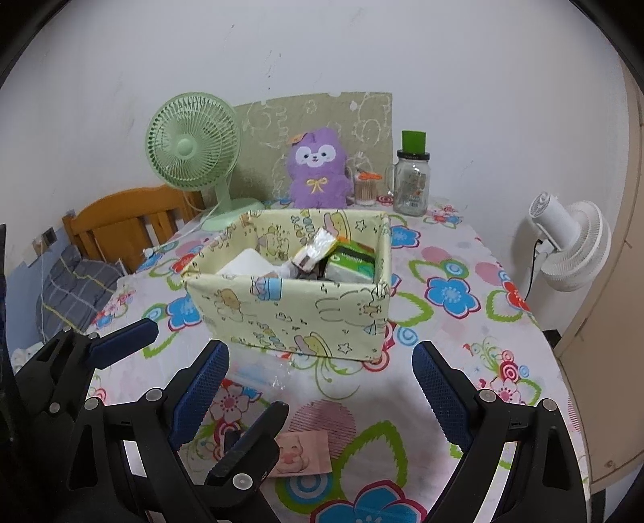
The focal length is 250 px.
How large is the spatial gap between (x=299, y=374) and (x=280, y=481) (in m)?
0.108

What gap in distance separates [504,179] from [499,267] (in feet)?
1.284

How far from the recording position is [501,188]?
1.775 feet

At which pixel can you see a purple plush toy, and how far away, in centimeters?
(318, 169), 49.5 centimeters

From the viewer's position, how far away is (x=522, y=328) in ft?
0.759

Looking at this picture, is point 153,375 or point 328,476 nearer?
point 328,476

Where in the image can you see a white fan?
(572, 241)

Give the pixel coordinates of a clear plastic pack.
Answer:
[258,372]

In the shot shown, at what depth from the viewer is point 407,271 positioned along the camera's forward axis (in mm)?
348

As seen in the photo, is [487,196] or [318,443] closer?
[318,443]

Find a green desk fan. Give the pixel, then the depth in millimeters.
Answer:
(191, 147), 377 millimeters

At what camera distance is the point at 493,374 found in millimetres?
194

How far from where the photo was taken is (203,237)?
0.509 m

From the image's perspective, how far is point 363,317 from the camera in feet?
0.628

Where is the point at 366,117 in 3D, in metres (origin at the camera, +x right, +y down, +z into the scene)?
(0.113, -0.383, 0.506)

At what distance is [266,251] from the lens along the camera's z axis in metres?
0.353

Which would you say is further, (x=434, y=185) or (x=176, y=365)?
(x=434, y=185)

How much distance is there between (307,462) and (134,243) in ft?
3.235

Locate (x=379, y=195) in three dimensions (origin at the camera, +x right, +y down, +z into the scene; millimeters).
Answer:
(154, -206, 606)

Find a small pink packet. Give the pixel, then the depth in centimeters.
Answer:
[304, 453], 15.6 centimeters

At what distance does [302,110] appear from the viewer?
51.2 cm

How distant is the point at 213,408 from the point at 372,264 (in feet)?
0.740

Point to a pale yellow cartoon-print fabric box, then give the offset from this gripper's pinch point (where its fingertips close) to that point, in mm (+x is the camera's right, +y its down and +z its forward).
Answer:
[294, 318], offset (-23, 0, 78)
